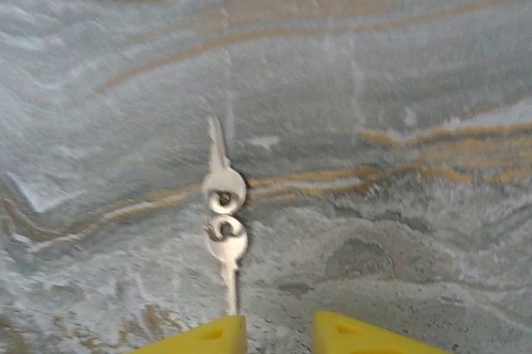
Depth aside, aligning with the keys located at (225,215) needs a move of 2 cm to the left and 2 cm up.
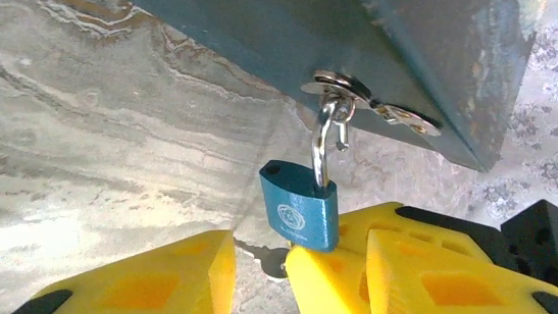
Depth aside, aligning with the key located at (269,264) needs a move of 1 cm to the left and 8 cm down.
